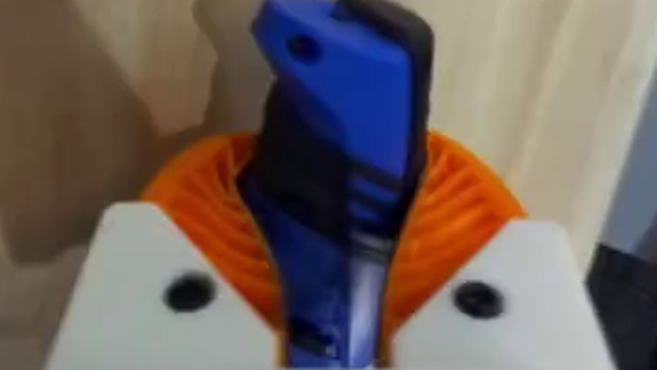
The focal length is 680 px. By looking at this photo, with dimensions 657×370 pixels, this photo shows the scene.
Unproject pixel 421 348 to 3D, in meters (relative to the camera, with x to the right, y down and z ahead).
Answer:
(0.017, 0.030, 0.127)

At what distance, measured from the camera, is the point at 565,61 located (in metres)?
0.295

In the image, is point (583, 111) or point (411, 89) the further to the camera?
point (583, 111)

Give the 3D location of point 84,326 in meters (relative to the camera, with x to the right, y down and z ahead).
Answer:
(-0.045, 0.026, 0.127)

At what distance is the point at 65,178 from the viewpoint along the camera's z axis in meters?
0.182

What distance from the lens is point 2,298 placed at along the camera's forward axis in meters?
0.186

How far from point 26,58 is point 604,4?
0.794ft

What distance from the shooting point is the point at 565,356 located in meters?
0.128

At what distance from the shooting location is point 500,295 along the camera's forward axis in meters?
0.142

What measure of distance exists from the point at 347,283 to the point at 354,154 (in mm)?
34

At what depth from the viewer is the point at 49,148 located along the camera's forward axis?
175 mm

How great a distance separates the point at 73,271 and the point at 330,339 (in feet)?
0.250

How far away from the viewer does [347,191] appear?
0.170 m

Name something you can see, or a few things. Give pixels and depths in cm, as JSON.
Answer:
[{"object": "screwdriver", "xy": [334, 147], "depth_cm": 16.7}]

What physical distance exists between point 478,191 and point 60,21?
0.369 feet

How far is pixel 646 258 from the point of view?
3.571 feet

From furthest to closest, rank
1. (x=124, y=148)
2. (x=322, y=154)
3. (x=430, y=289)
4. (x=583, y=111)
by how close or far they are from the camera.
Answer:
(x=583, y=111)
(x=124, y=148)
(x=322, y=154)
(x=430, y=289)

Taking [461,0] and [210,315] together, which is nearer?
[210,315]
